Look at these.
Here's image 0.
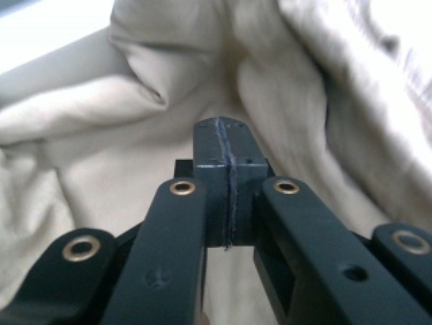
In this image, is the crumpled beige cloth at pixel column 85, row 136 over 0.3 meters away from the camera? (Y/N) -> N
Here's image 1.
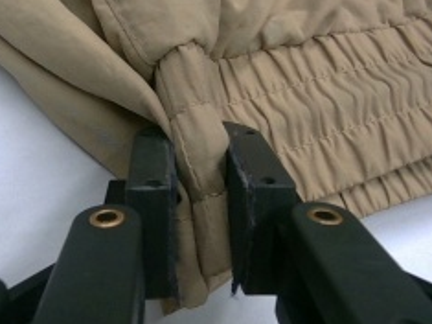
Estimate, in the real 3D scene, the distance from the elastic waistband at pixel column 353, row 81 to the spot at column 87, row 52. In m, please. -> It's about 0.092 meters.
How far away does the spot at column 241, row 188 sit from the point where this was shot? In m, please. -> 0.087 meters.
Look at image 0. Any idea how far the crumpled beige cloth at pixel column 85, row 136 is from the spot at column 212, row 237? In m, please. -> Around 0.108 meters.
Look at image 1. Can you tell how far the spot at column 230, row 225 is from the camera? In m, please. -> 0.097 meters.
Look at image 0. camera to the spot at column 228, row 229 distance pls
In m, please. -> Close to 0.096 meters.
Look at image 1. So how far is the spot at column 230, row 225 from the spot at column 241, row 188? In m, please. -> 0.013 meters
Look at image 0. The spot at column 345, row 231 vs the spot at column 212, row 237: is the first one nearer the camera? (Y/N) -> Y
